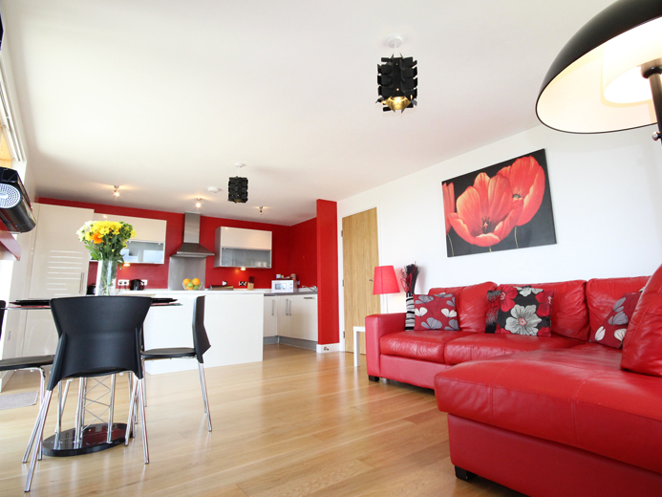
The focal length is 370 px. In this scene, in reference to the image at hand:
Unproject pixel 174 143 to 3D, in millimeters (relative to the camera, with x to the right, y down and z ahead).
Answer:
(-1731, -1156, 4082)

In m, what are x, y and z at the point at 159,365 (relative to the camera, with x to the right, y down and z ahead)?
(-2.01, 1.37, 4.32)

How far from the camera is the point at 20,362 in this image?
7.21 ft

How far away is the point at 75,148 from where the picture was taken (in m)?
4.20

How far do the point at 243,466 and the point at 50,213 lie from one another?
535cm

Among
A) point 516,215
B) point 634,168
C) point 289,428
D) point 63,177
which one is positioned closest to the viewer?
point 289,428

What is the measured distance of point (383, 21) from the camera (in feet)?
7.59

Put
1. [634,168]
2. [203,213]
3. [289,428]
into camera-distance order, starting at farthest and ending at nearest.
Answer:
[203,213] > [634,168] > [289,428]

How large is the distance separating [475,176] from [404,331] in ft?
6.39

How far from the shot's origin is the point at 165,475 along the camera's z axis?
176 centimetres

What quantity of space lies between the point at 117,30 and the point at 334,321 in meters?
4.67

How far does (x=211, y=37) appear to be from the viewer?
2.44 m

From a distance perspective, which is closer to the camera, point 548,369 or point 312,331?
point 548,369

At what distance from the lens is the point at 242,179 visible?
4.67m

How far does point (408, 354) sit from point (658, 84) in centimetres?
279

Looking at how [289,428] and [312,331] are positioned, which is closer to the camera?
[289,428]

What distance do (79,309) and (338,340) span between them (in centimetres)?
449

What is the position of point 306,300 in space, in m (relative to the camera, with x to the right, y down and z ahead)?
(-0.43, 0.91, 6.42)

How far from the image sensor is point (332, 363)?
475 centimetres

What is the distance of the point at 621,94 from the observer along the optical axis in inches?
41.0

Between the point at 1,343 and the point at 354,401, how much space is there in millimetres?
3750

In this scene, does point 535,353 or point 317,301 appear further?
point 317,301

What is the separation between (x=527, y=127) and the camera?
375 centimetres
